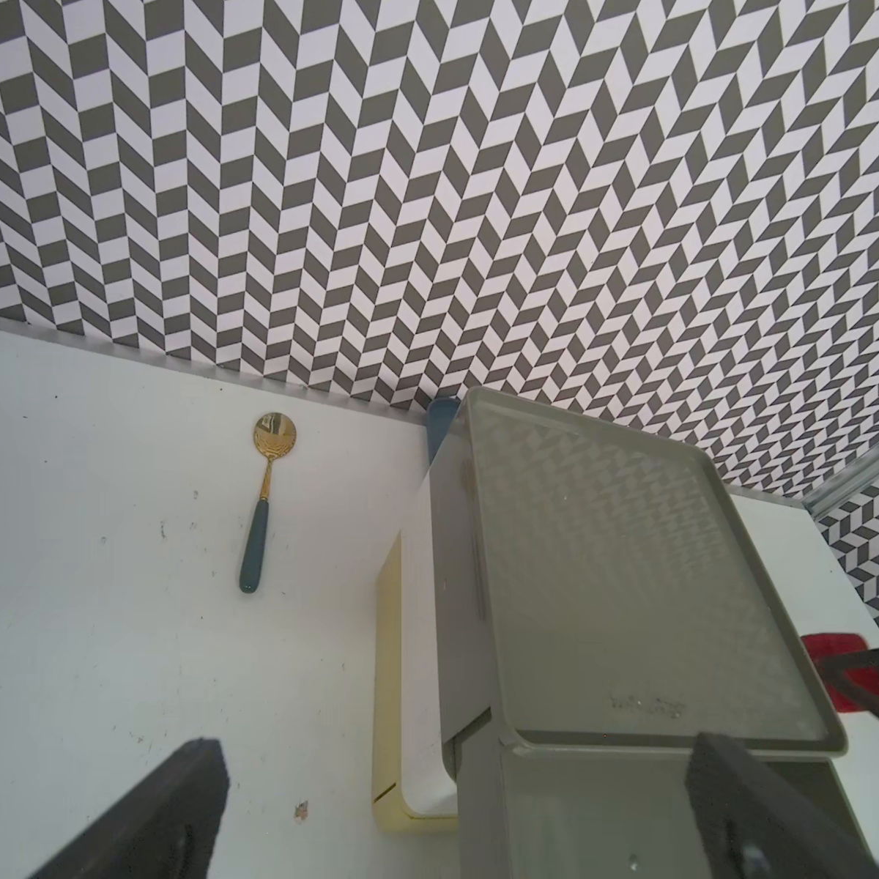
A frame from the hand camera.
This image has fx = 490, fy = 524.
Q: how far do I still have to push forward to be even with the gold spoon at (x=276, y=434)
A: 0.398 meters
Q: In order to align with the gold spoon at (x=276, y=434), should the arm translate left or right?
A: left
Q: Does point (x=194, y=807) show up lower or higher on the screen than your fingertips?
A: lower
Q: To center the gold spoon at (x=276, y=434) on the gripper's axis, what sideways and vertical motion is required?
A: left 0.160 meters and down 0.108 meters
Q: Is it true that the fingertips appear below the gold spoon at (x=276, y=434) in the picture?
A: yes
